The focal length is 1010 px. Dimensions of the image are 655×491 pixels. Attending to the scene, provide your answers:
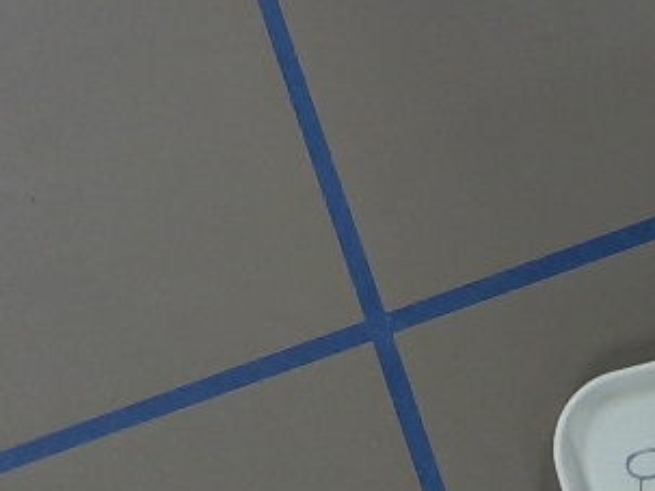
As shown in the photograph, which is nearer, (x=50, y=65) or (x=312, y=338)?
(x=312, y=338)

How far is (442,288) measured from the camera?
0.463 m

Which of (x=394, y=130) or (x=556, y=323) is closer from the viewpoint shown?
(x=556, y=323)

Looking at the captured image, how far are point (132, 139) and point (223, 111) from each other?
0.048 m

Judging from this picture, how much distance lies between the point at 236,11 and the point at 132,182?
0.328ft

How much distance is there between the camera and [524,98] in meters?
0.468

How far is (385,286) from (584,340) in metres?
0.094

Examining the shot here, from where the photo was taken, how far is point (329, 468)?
463mm

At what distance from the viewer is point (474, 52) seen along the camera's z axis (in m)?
0.477

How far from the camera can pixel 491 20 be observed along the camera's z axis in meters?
0.477

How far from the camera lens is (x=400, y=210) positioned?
0.473 m

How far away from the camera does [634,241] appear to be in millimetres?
448

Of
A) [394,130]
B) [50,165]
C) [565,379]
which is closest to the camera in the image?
[565,379]

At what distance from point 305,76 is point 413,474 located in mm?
196

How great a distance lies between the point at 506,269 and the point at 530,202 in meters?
0.033

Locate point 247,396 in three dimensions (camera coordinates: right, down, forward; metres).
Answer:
(-0.037, 0.070, 0.476)

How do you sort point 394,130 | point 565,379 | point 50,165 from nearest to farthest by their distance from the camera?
1. point 565,379
2. point 394,130
3. point 50,165

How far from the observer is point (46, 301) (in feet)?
1.656

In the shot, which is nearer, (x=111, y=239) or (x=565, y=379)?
(x=565, y=379)

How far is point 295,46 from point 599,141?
0.512 feet

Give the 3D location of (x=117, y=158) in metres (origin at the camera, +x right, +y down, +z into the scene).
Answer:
(-0.104, -0.043, 0.508)

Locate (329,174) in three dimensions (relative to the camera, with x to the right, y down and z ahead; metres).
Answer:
(0.001, -0.034, 0.483)

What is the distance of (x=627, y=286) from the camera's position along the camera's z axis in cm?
44.5
